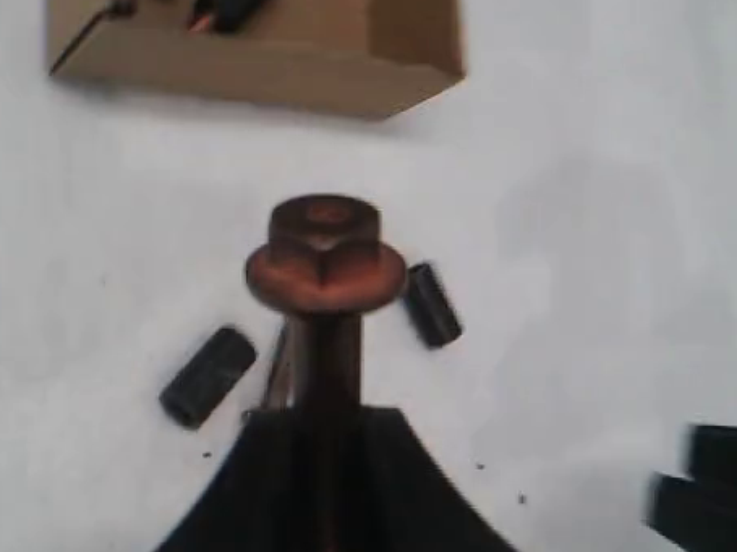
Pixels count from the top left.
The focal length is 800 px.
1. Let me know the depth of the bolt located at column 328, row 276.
Along the camera's viewing axis, the bolt located at column 328, row 276 is 90 millimeters out.
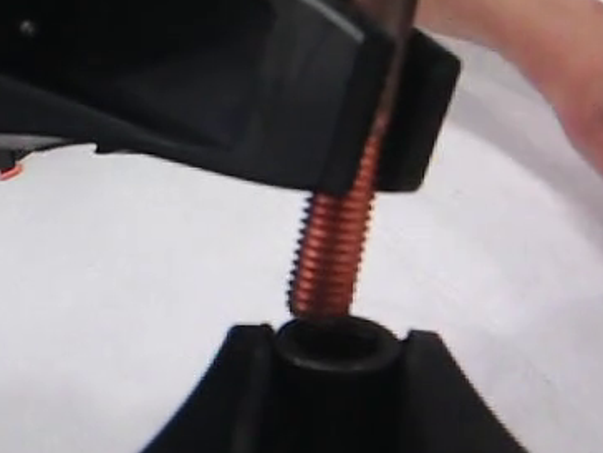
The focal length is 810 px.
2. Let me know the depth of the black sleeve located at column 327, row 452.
Along the camera's viewing axis, the black sleeve located at column 327, row 452 is 108 millimeters out.
